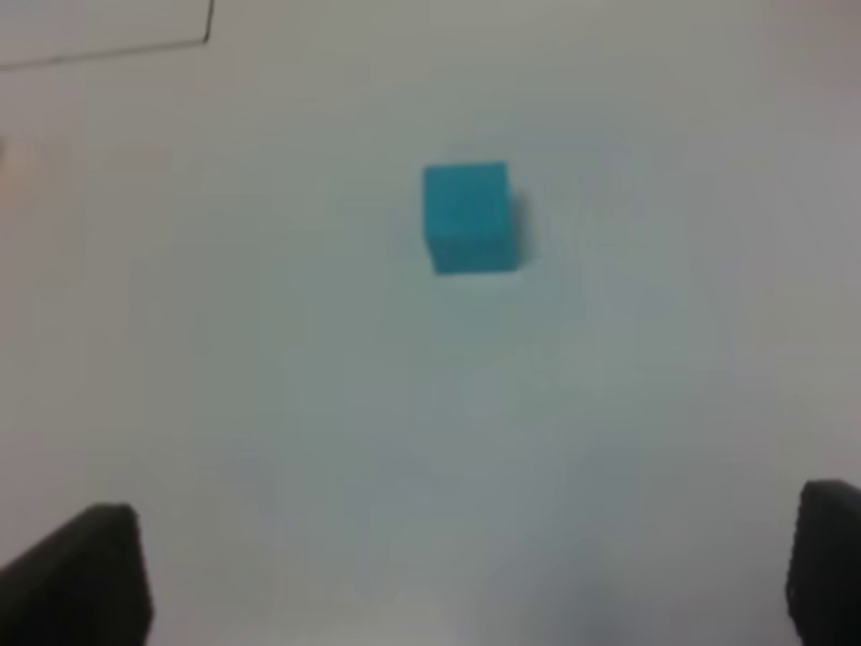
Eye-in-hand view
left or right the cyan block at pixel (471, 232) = Right.
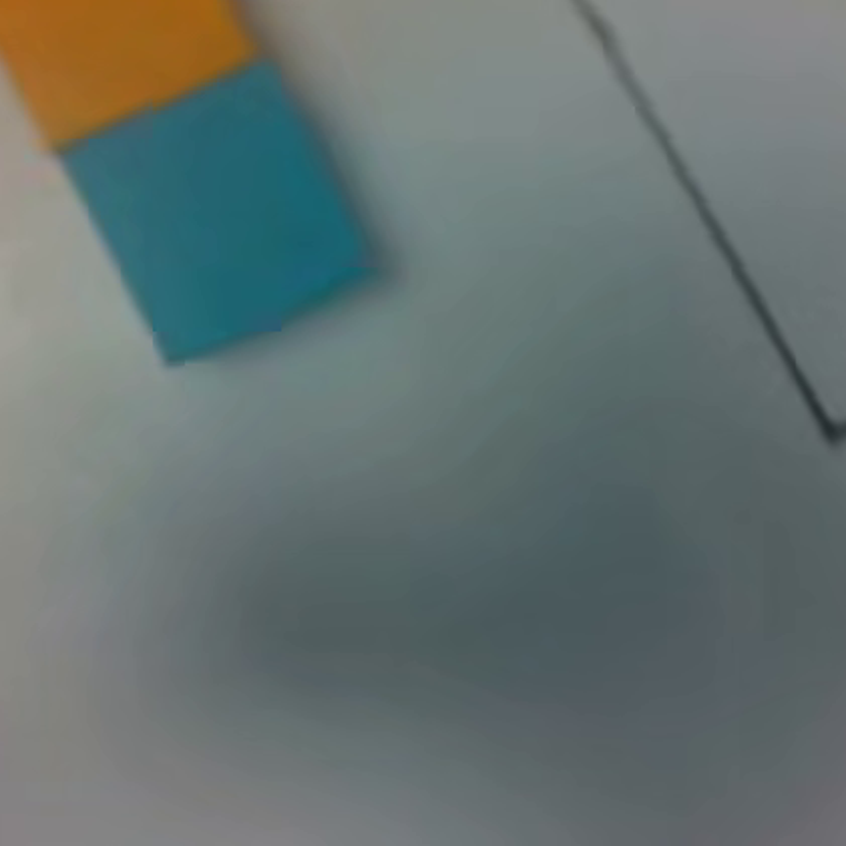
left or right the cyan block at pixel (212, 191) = Left.
